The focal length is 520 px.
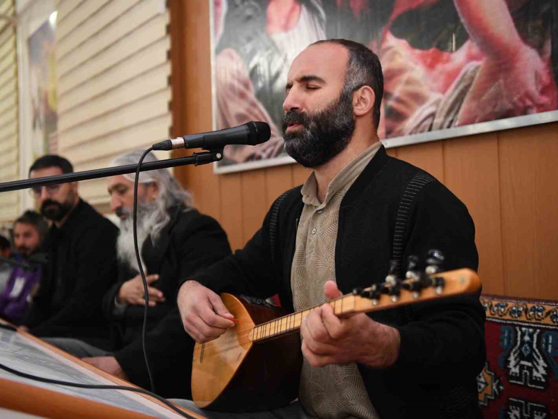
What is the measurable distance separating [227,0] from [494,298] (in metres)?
2.25

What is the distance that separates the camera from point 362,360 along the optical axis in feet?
3.41

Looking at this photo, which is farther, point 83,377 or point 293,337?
point 293,337

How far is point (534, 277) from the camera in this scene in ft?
5.85

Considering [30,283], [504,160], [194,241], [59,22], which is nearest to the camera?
[504,160]

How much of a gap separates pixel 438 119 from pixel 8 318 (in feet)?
10.4

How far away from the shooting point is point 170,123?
11.3ft

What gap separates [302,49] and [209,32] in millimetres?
924

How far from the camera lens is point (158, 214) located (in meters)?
2.54

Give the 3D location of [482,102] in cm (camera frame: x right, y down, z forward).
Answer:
(72, -38, 186)

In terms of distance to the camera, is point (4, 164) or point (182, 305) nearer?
point (182, 305)

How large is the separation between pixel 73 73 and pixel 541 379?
180 inches

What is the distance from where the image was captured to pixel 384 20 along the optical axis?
218cm

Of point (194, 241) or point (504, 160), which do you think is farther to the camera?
point (194, 241)

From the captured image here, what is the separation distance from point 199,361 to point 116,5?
10.6 ft

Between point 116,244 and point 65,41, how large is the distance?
2.83 meters

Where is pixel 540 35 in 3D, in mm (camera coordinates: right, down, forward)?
(836, -558, 1691)

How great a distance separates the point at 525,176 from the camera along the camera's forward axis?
1.80 metres

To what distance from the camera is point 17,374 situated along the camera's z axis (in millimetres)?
748

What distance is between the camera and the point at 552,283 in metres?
1.73

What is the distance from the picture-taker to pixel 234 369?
4.83 feet

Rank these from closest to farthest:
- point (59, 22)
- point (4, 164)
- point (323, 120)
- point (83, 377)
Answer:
point (83, 377) → point (323, 120) → point (59, 22) → point (4, 164)

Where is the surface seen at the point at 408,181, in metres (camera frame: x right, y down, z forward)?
(0.34, -0.07, 1.37)
